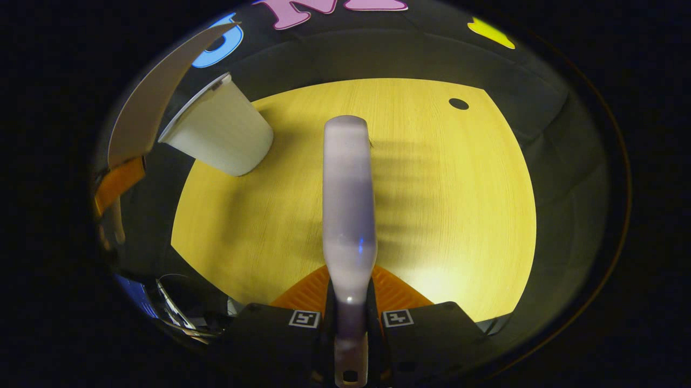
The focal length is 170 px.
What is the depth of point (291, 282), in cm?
20.9
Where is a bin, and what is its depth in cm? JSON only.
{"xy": [222, 132], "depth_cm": 18.3}
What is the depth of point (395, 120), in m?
0.24
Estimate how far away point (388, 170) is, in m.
0.23
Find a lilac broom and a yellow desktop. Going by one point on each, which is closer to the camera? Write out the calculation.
Lilac broom: at (349, 199), depth ≈ 10.3 cm
Yellow desktop: at (448, 216), depth ≈ 18.9 cm
Compare the depths: 10.3 < 18.9
Closer: lilac broom
